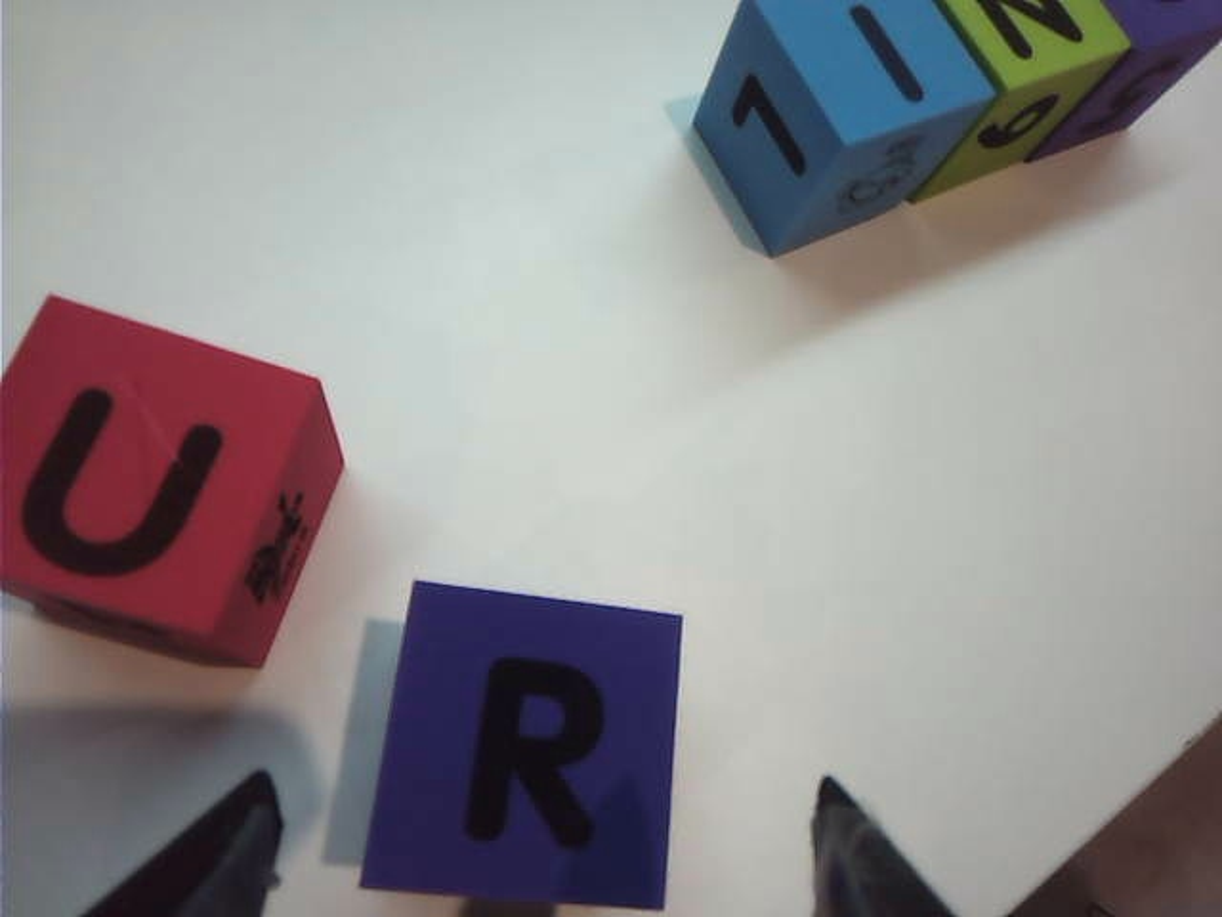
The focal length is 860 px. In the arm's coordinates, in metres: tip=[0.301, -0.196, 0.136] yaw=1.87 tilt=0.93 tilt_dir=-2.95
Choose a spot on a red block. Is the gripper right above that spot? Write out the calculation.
Red block: at (172, 463)
Spot straight below the gripper: (518, 818)
Offset right in the picture: about -0.065 m
Offset up in the picture: about 0.056 m
Picture right, in the arm's axes = (cos(yaw), sin(yaw)) = (cos(1.87), sin(1.87)) = (-0.295, 0.956)
Picture up, in the arm's axes = (-sin(yaw), cos(yaw)) = (-0.956, -0.295)
Move = offset right * picture right + offset up * picture up = -0.065 * (-0.295, 0.956) + 0.056 * (-0.956, -0.295) = (-0.034, -0.079) m
Goal = tip + move = (0.301, -0.196) + (-0.034, -0.079) = (0.267, -0.275) m
Distance to move = sqrt((-0.034)^2 + (-0.079)^2) = 0.086 m
Lined up (within 0.02 m)? 0.086 >= 0.02, so no
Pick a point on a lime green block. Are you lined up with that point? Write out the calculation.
Lime green block: at (1045, 52)
Spot straight below the gripper: (518, 818)
Offset right in the picture: about 0.126 m
Offset up in the picture: about 0.195 m
Picture right, in the arm's axes = (cos(yaw), sin(yaw)) = (cos(1.87), sin(1.87)) = (-0.295, 0.956)
Picture up, in the arm's axes = (-sin(yaw), cos(yaw)) = (-0.956, -0.295)
Move = offset right * picture right + offset up * picture up = 0.126 * (-0.295, 0.956) + 0.195 * (-0.956, -0.295) = (-0.224, 0.063) m
Goal = tip + move = (0.301, -0.196) + (-0.224, 0.063) = (0.077, -0.133) m
Distance to move = sqrt((-0.224)^2 + 0.063^2) = 0.233 m
Lined up (within 0.02 m)? 0.233 >= 0.02, so no
